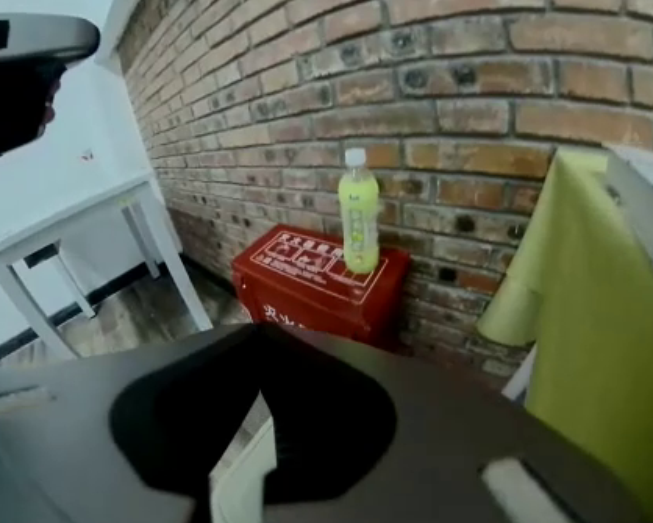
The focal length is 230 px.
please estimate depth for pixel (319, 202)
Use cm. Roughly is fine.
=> Roughly 55 cm
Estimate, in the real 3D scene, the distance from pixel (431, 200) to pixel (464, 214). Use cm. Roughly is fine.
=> Roughly 6 cm
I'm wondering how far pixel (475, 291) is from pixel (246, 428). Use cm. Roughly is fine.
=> Roughly 76 cm
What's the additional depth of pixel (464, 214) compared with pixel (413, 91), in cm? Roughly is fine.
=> Roughly 8 cm
